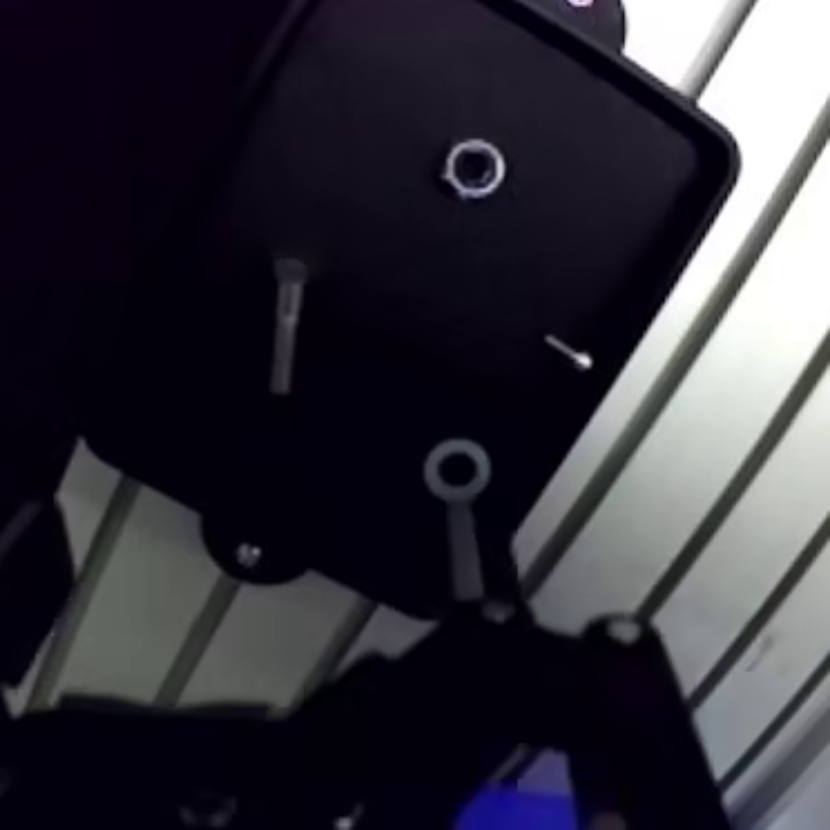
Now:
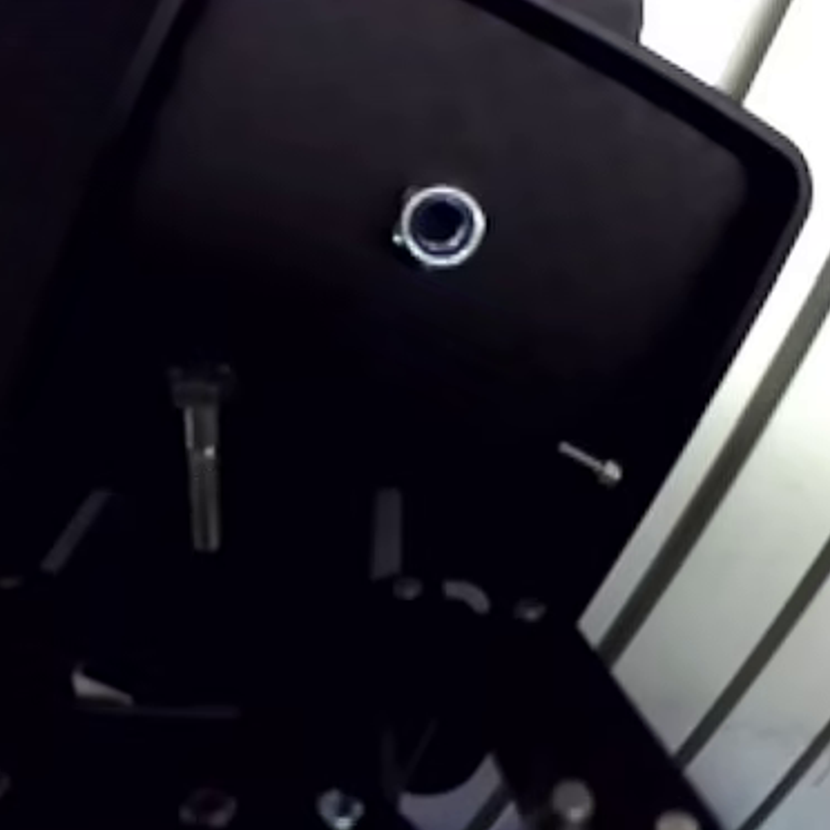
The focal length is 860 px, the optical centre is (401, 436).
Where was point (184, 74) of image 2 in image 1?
[299, 48]
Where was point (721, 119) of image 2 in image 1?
[680, 113]
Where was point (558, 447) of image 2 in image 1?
[544, 338]
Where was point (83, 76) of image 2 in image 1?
[128, 58]
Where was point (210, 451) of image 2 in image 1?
[293, 318]
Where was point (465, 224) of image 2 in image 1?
[490, 168]
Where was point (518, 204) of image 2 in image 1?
[529, 160]
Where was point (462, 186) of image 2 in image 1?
[490, 140]
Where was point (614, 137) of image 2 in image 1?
[600, 118]
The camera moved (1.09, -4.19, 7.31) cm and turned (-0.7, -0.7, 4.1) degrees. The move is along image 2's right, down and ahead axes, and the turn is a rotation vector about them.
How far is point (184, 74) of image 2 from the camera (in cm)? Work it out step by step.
Match in image 1: (299, 48)
Lens distortion: too large to triangulate
Estimated depth: about 17.7 cm
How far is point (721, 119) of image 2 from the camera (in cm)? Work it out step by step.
Match in image 1: (680, 113)
Lens distortion: too large to triangulate
Estimated depth: about 17.2 cm
